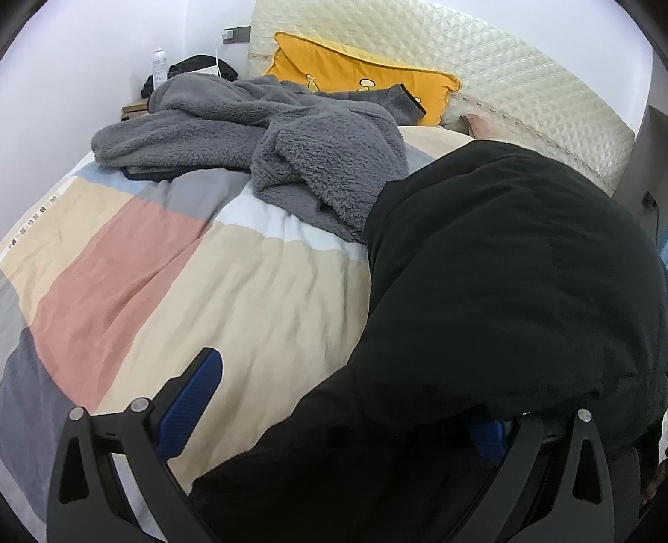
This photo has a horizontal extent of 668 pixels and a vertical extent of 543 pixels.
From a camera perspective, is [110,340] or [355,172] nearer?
[110,340]

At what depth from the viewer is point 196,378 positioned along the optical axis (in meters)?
0.082

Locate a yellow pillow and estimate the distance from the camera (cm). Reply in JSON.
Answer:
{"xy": [358, 84], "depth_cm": 62.8}

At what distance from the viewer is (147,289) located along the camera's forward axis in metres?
0.186

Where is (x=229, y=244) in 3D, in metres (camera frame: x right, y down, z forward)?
(-0.100, -0.026, 0.237)

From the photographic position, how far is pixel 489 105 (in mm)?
661

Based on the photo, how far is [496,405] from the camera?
0.064 meters

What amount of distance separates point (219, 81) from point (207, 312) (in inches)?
17.24

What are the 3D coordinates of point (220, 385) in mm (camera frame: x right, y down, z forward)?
(-69, 70, 140)

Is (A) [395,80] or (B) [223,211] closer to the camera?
(B) [223,211]

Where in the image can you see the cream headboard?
(525,82)

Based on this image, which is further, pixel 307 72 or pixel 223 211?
pixel 307 72

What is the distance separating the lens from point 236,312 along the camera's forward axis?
187 millimetres

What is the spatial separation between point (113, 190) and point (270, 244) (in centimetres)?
29.0

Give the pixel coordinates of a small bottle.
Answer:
(159, 63)

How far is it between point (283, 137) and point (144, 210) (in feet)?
0.632

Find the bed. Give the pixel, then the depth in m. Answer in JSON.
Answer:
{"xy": [132, 270], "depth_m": 0.198}

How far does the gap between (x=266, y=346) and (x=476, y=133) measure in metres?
0.856

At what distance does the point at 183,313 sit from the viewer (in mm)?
176

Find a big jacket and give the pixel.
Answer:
(516, 266)

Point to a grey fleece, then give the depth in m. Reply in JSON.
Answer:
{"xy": [290, 138], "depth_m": 0.258}

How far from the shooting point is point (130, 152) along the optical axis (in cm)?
28.8

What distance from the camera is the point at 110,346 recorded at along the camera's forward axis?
0.451ft
